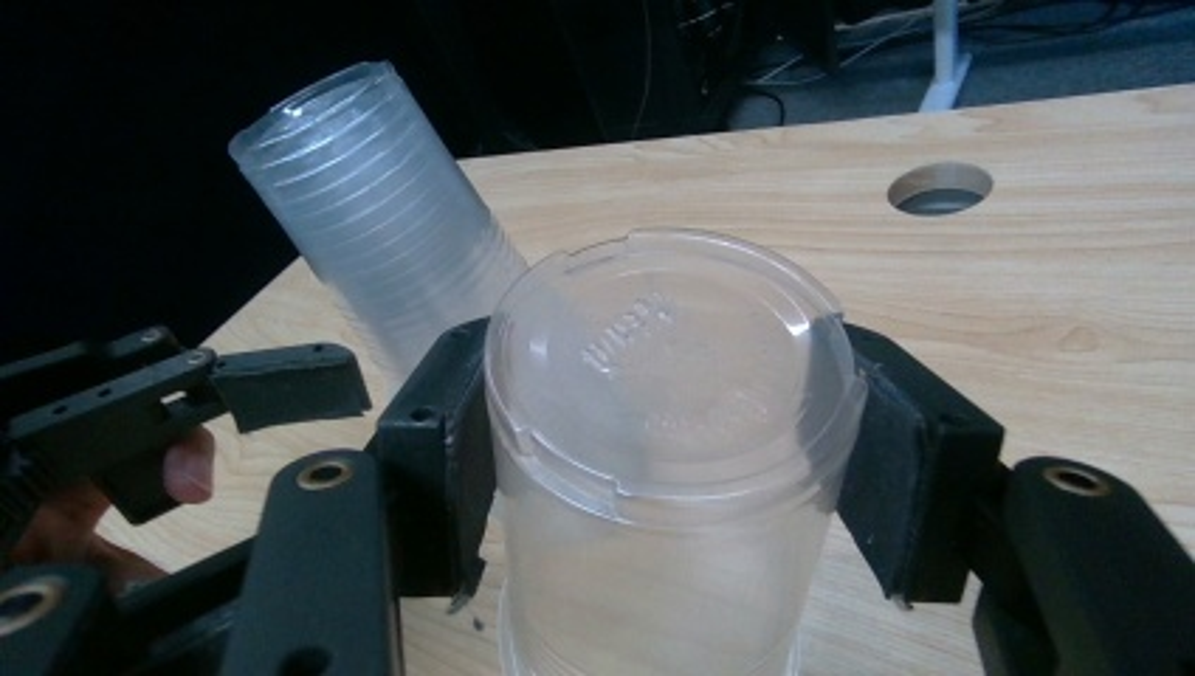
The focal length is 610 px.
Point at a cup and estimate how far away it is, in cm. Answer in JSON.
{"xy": [677, 390], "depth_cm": 8.5}
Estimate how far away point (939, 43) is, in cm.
143.2
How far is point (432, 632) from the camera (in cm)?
24.8
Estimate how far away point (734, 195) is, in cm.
39.7
